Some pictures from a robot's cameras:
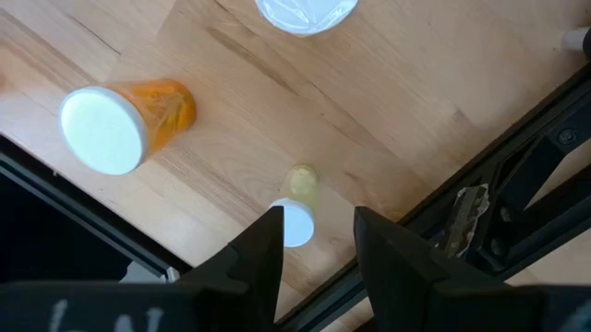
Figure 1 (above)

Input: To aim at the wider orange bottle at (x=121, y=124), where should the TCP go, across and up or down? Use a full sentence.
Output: Move 0.092 metres to the left and 0.025 metres up to align with the wider orange bottle at (x=121, y=124).
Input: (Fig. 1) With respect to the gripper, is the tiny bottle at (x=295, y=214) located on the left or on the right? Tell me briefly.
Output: left
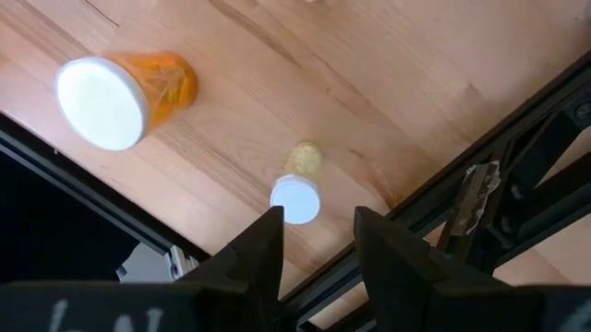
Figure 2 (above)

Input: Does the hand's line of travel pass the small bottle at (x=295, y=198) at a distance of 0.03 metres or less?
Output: yes
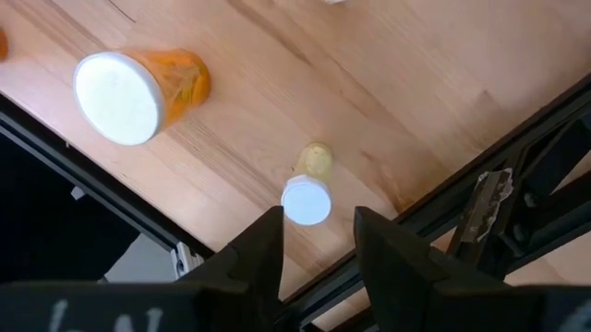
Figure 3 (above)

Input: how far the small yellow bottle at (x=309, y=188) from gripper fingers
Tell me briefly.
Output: Estimated at 0.040 metres.
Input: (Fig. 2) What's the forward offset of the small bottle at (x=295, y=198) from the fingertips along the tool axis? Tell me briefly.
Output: Estimated 0.039 metres.
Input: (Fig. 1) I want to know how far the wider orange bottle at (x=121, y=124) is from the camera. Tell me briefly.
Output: Roughly 0.139 metres.
